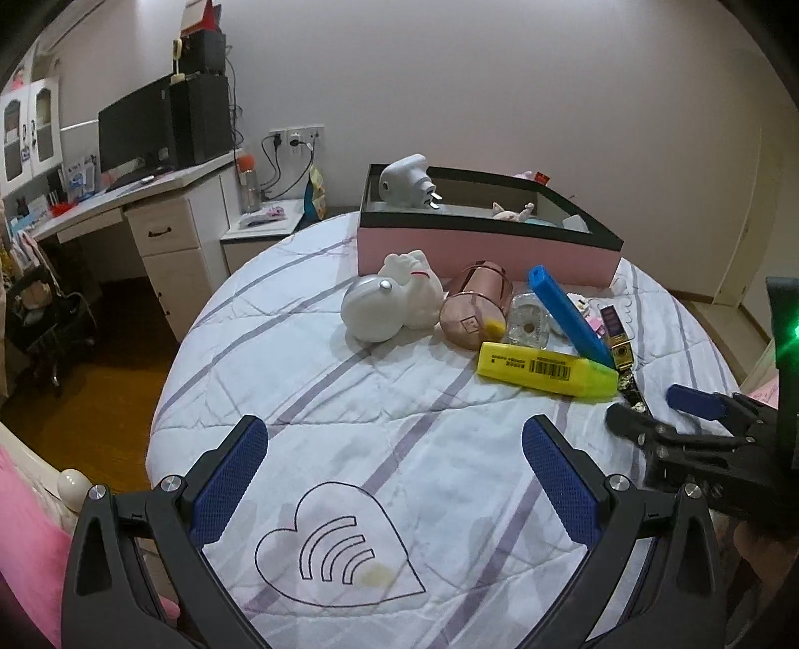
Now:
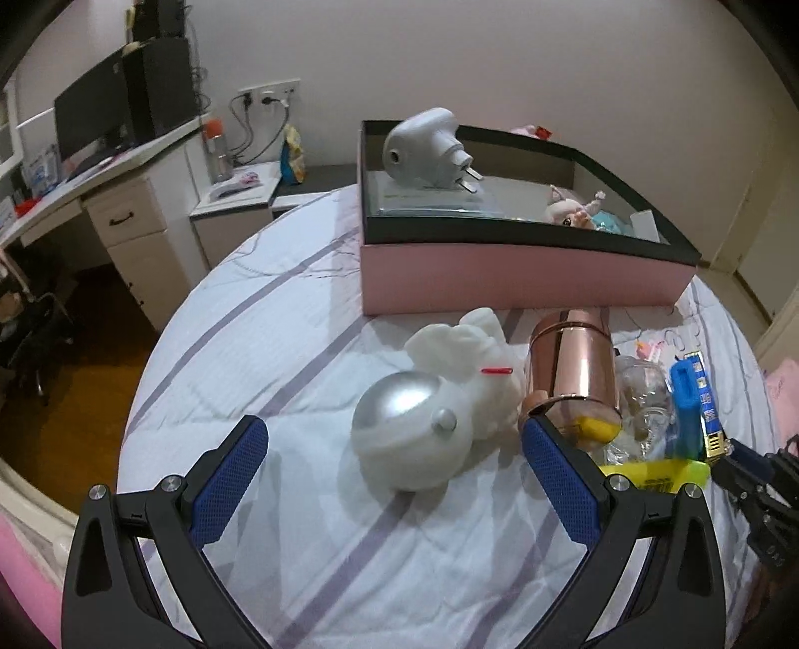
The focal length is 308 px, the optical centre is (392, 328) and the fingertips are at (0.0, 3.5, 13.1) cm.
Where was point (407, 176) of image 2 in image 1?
[394, 200]
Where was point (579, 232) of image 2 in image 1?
[506, 223]
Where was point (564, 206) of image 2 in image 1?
[501, 215]
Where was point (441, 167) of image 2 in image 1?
[414, 193]
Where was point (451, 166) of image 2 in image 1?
[420, 191]
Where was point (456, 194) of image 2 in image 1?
[425, 210]
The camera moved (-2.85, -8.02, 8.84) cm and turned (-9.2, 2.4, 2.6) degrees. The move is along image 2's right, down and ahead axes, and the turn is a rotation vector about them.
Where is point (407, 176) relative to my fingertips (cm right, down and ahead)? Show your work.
In image 1: (394, 200)
Lens distortion: small
Corrected for the turn = (394, 200) rotated by (9.2, -2.4, -2.6) degrees = (373, 137)
Parallax in y = 137 − 176 = -39 px
Pixels from centre = 137 − 328 = -191 px
Depth = (focal length × move down − pixels from centre × move ahead) ÷ parallax = (308 × (-8.02) − (-191) × 8.84) ÷ (-39) = (-2470.16 − (-1688.44)) ÷ (-39) = -781.72 ÷ (-39) = 20.0 cm
Right of the camera ≈ 1.1 cm
Down from the camera ≈ -10.8 cm
Offset = (right, down, depth) − fingertips = (1.1, -10.8, 20.0) − (0.0, 3.5, 13.1) = (1.1, -14.3, 6.9) cm
Is that point where the fingertips would close? no
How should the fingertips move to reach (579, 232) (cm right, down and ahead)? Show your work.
In image 1: (506, 223)
Lens distortion: too large to triangulate
Depth ≈ 13.8 cm
Right of the camera ≈ 10.1 cm
Down from the camera ≈ -5.2 cm
Offset = (right, down, depth) − fingertips = (10.1, -5.2, 13.8) − (0.0, 3.5, 13.1) = (10.1, -8.7, 0.7) cm
Is that point where the fingertips would close? no
